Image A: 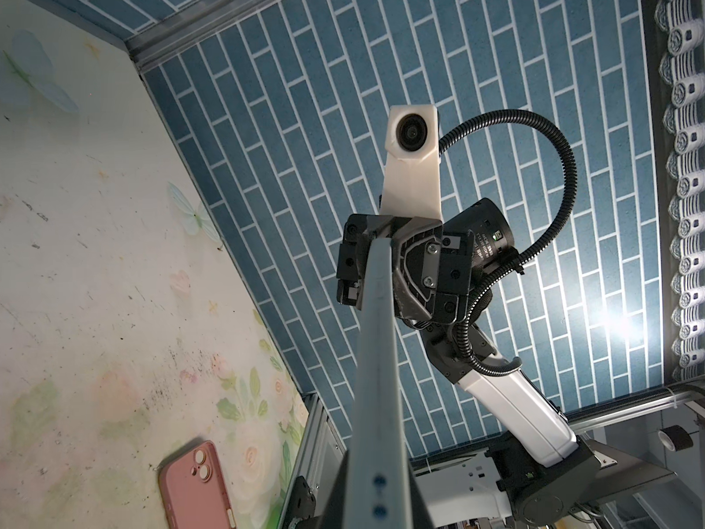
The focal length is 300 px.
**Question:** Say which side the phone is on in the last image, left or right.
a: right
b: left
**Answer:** b: left

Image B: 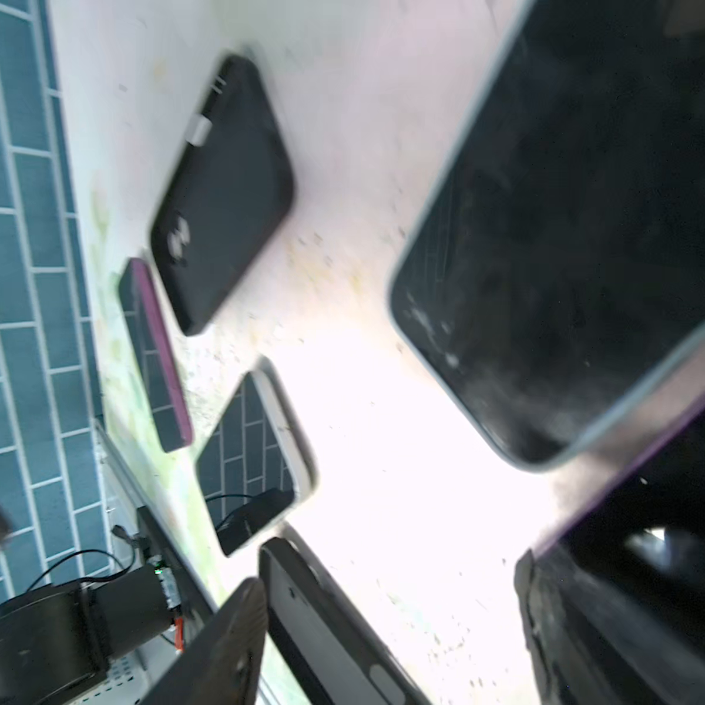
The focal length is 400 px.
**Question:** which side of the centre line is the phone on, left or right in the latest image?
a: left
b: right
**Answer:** a: left

